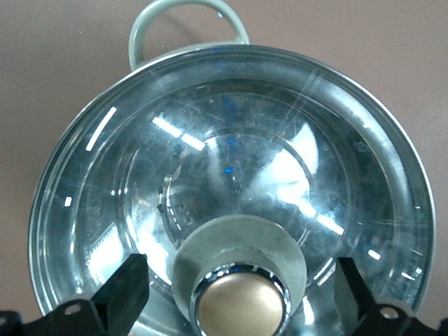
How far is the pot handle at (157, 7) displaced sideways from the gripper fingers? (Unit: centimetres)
4.9 centimeters to the left

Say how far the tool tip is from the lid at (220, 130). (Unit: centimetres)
10.3 centimeters

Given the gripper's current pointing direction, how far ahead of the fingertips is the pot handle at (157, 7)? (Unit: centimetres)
3.9 centimeters

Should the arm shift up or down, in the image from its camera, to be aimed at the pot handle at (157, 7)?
up

